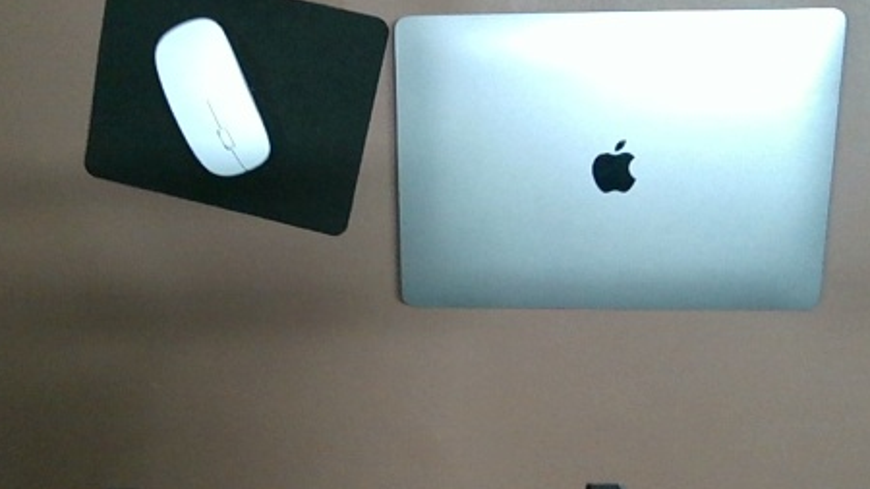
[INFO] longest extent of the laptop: 30.3 cm
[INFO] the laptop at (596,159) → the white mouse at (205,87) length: 28.0 cm
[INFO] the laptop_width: 21.1 cm
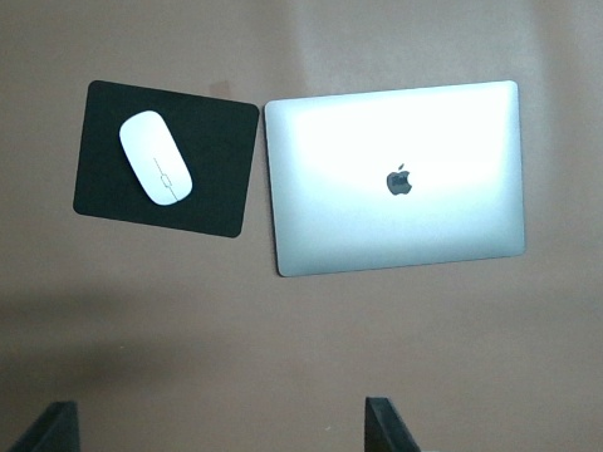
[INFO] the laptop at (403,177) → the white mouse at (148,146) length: 30.4 cm
